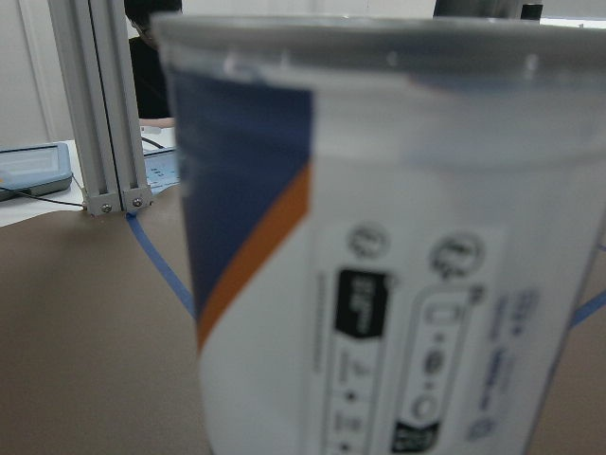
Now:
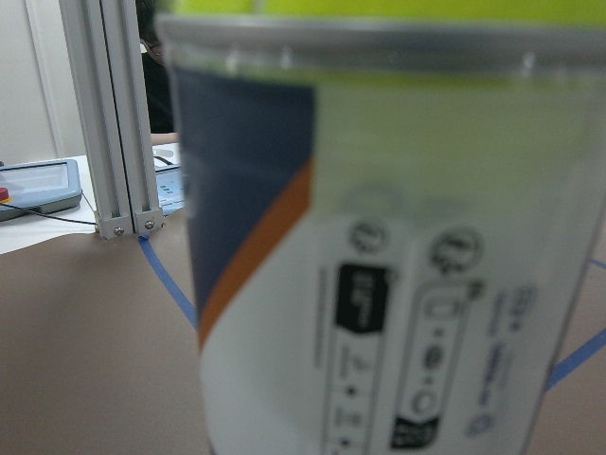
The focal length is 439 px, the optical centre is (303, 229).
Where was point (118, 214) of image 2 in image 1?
[106, 191]
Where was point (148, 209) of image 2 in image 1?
[136, 186]
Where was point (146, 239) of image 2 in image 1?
[134, 216]
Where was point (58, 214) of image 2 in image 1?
[48, 196]
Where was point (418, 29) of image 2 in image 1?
moved
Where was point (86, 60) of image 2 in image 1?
[71, 32]
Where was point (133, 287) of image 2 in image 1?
[119, 262]
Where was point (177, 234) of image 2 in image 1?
[166, 212]
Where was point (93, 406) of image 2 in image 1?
[76, 373]
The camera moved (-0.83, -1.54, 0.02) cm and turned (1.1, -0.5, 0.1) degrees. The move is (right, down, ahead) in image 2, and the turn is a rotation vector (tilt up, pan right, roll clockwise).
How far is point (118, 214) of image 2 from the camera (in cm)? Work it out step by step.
Match in image 1: (106, 191)
Lens distortion: small
With the camera's turn undone = (106, 191) rotated by (-1.1, 0.5, -0.1) degrees = (111, 200)
Parallax in y = 200 − 214 = -14 px
Pixels from centre = 200 − 229 = -29 px
Depth = (focal length × move down − pixels from centre × move ahead) / parallax = (439 × (-1.54) − (-29) × 0.02) / (-14) = (-676.06 − (-0.58)) / (-14) = -675.48 / (-14) = 48.2 cm
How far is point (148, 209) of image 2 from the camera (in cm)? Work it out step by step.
Match in image 1: (136, 186)
Lens distortion: small
With the camera's turn undone = (136, 186) rotated by (-1.1, 0.5, -0.1) degrees = (141, 195)
Parallax in y = 195 − 209 = -14 px
Pixels from centre = 195 − 229 = -34 px
Depth = (focal length × move down − pixels from centre × move ahead) / parallax = (439 × (-1.54) − (-34) × 0.02) / (-14) = (-676.06 − (-0.68)) / (-14) = -675.38 / (-14) = 48.2 cm
